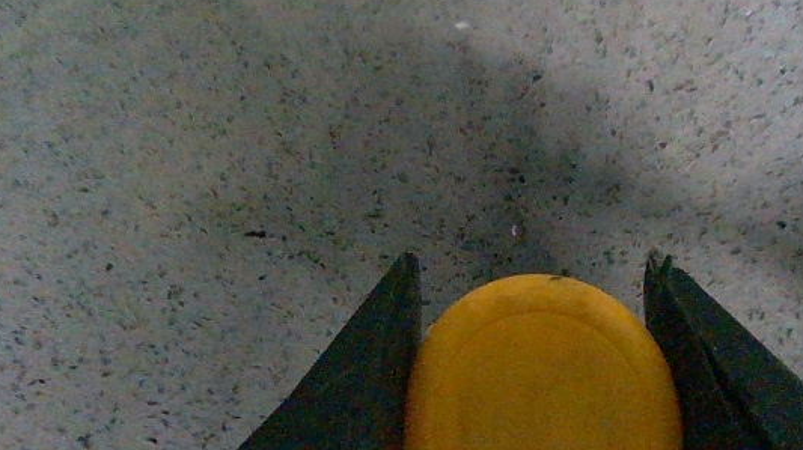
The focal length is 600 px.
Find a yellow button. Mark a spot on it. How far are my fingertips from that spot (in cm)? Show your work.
Where the fingertips would meet: at (525, 272), depth ≈ 10.2 cm
Yellow button: at (544, 399), depth ≈ 7.9 cm
Ahead = object depth - fingertip depth = 7.9 - 10.2 = -2.3 cm
Right of the fingertips ≈ 0.1 cm
Down from the fingertips ≈ 1.2 cm
Total distance = √(ahead² + right² + down²) = √((-2.3)² + 0.1² + 1.2²) = 2.6 cm
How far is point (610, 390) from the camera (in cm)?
7.9
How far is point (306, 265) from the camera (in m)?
0.174
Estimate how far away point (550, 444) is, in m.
0.077
